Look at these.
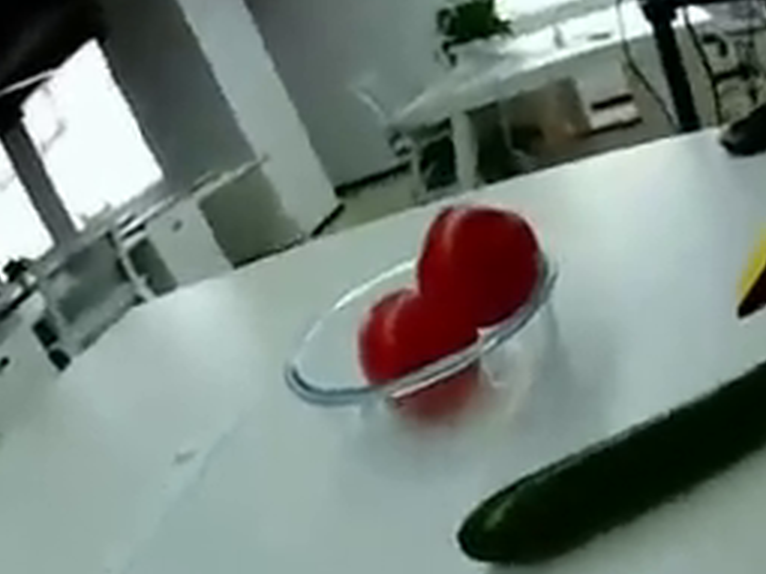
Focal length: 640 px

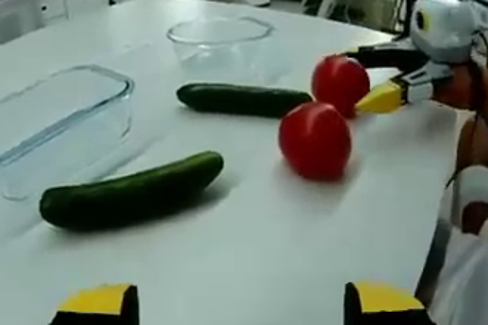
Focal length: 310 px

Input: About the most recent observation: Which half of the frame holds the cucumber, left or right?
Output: Left
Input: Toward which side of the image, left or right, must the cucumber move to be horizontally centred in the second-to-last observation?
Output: Left
